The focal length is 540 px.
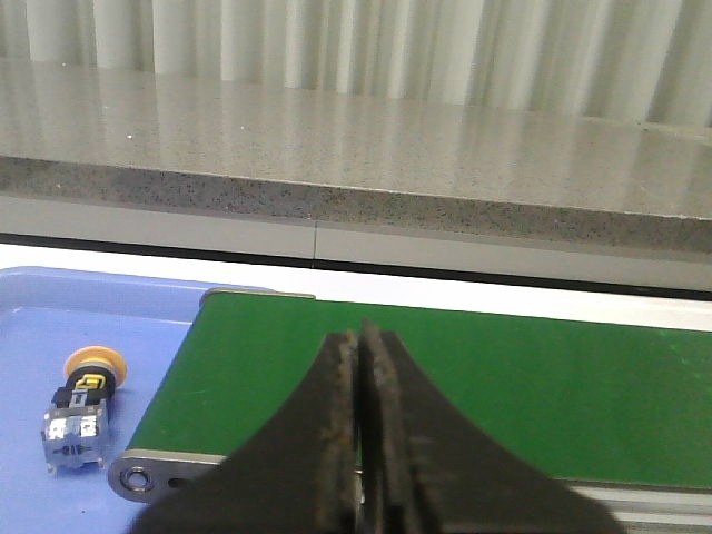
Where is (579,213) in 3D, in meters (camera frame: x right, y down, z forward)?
(0.227, -0.030, 0.559)

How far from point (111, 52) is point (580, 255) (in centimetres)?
94.0

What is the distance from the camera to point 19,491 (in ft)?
0.990

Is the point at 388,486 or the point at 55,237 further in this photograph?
the point at 55,237

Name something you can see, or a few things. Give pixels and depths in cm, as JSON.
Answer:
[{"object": "button", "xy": [81, 398], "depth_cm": 32.4}, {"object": "green belt", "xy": [501, 368], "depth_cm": 34.2}, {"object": "blue tray", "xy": [67, 323], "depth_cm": 45.1}]

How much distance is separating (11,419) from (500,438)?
302 millimetres

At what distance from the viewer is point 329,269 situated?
23.54 inches

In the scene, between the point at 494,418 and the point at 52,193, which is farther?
the point at 52,193

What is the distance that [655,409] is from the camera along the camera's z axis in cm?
31.9

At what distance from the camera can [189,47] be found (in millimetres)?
1056

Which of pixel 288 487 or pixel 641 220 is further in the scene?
pixel 641 220

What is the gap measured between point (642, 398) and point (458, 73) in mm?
803

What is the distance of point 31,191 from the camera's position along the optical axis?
55.6 cm

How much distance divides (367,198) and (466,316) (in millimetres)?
197

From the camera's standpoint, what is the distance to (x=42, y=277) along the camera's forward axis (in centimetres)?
46.4

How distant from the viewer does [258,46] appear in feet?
3.445

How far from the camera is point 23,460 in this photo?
0.322 metres

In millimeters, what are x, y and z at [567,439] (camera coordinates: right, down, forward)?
(111, 104, 290)
